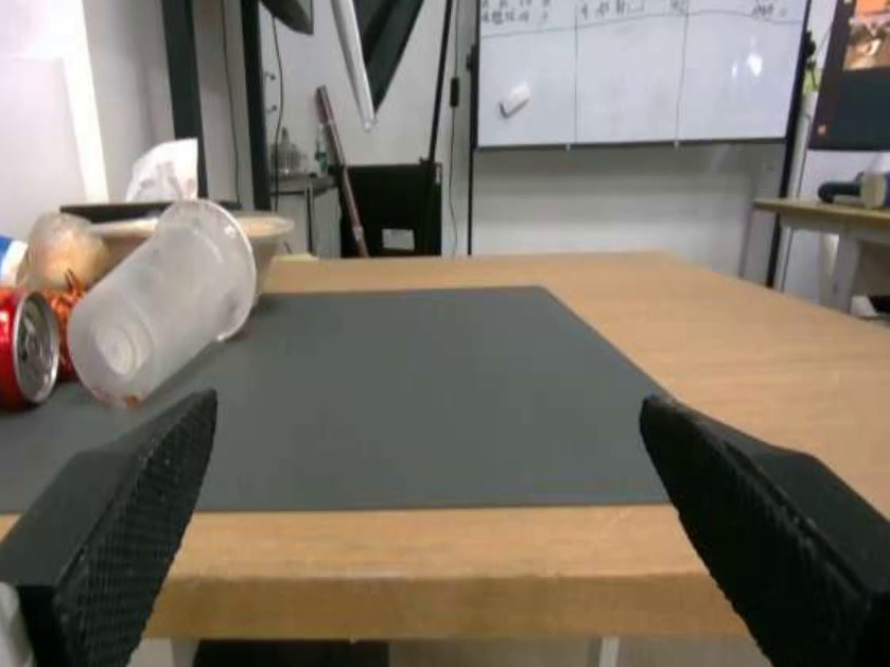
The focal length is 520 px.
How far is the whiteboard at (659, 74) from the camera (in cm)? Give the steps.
True size ≈ 142.5 cm
Endpoints: (480, 74), (795, 74)
Size in the image = 795 − 480 = 315 px
Distance = focal length × true size / size in the image = 520 × 142.5 / 315 = 235.2 cm
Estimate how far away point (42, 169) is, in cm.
74.7
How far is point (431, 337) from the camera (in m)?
0.401
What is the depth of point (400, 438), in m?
0.254
